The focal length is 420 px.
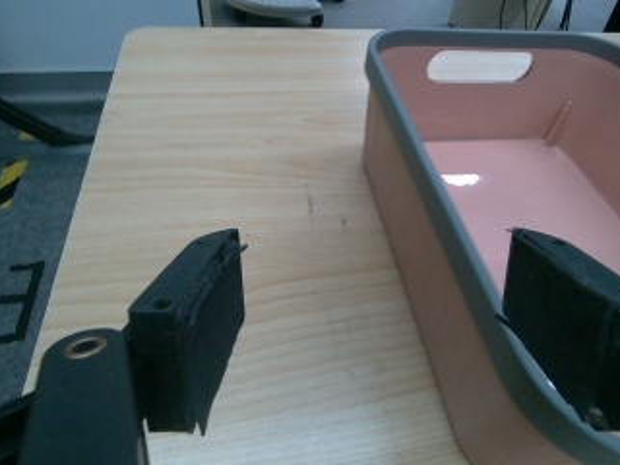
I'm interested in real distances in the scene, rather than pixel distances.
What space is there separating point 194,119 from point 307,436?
0.260m

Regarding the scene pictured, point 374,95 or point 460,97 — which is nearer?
point 374,95

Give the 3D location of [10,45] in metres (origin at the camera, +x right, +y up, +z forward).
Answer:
(-0.817, 0.512, 1.187)

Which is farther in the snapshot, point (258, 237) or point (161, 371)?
point (258, 237)

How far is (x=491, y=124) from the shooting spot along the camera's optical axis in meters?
0.336

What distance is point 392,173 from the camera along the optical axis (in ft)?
0.791

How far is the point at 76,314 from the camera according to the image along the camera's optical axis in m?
0.227

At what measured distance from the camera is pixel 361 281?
0.247 meters

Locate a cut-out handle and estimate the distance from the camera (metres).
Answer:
(479, 64), 0.446 metres

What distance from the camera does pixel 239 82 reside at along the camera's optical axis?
390 millimetres

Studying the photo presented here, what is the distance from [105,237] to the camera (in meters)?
0.262

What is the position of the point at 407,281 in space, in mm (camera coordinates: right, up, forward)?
(56, -28, 238)

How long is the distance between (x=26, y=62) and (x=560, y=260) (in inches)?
59.52

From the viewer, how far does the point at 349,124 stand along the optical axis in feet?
1.167

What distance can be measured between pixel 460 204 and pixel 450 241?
144 mm

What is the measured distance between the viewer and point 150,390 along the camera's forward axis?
0.070m

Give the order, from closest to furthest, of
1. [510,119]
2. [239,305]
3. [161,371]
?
1. [161,371]
2. [239,305]
3. [510,119]

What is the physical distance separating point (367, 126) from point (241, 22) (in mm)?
1746
